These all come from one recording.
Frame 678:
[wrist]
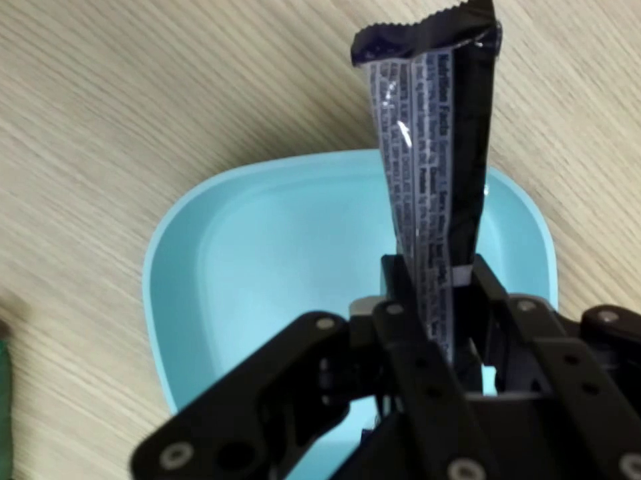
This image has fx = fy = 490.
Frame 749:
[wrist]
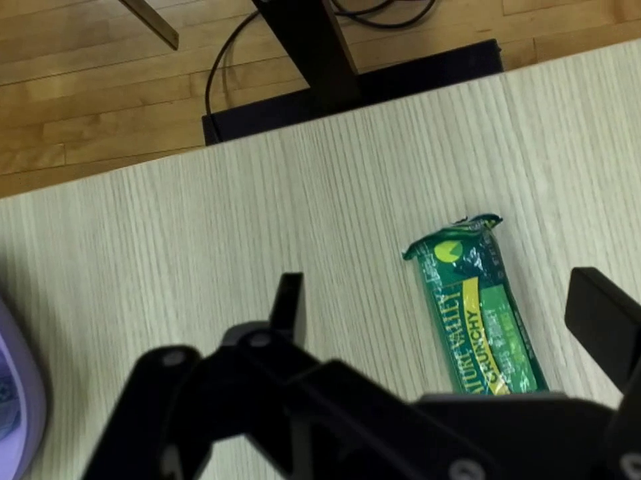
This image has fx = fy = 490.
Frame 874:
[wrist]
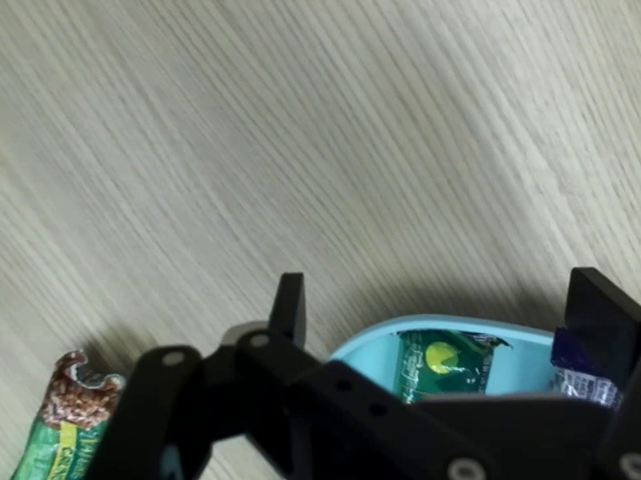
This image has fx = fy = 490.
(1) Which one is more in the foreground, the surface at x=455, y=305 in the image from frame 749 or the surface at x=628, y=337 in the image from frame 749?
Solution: surface at x=628, y=337 in the image from frame 749
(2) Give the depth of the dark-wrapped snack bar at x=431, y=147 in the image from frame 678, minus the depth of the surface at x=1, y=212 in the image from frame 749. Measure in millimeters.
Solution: -198
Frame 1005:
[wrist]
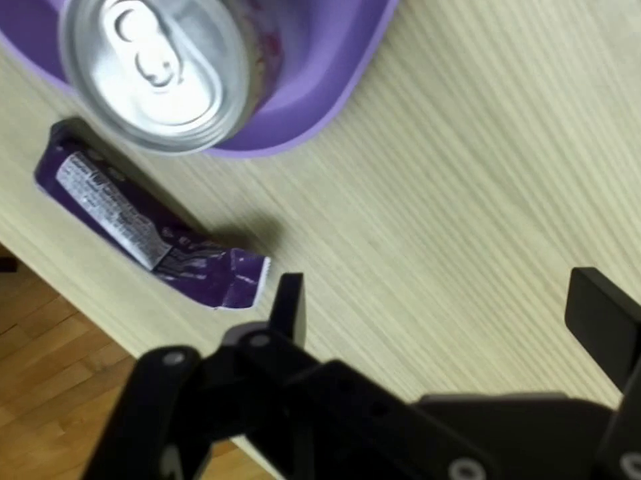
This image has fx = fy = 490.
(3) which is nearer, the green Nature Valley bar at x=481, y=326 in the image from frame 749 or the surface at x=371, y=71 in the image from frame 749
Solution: green Nature Valley bar at x=481, y=326 in the image from frame 749
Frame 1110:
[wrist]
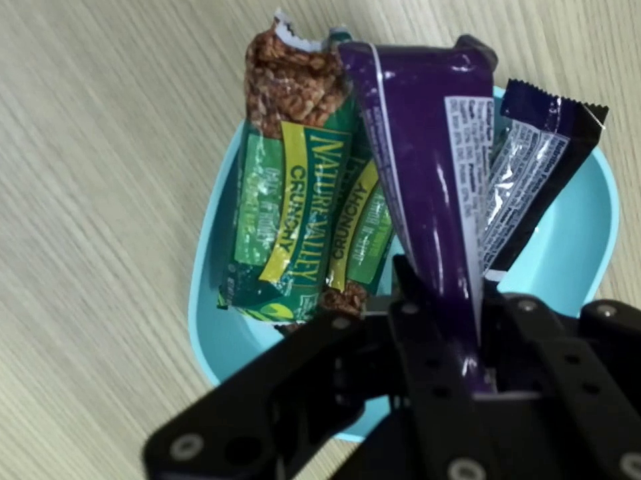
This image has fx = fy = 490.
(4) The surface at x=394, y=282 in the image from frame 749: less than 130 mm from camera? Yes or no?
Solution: no
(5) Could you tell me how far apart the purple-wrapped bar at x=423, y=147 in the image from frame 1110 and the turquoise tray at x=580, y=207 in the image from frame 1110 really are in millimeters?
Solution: 156
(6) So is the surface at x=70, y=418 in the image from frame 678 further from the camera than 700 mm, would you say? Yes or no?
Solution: no
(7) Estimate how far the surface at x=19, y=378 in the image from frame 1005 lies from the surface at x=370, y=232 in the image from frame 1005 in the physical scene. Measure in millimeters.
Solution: 1576
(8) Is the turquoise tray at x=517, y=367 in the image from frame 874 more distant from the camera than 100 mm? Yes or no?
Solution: yes
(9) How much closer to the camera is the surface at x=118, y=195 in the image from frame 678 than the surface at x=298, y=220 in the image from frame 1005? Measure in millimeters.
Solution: 42
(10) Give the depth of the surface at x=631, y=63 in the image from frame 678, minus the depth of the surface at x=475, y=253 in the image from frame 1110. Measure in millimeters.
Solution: 77
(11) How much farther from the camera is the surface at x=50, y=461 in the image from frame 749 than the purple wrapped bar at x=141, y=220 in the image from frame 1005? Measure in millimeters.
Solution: 40
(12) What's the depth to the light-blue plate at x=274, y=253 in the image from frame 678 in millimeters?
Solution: 241
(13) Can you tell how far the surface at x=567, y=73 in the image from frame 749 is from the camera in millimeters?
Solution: 263
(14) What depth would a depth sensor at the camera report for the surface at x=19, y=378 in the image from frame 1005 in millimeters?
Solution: 1489
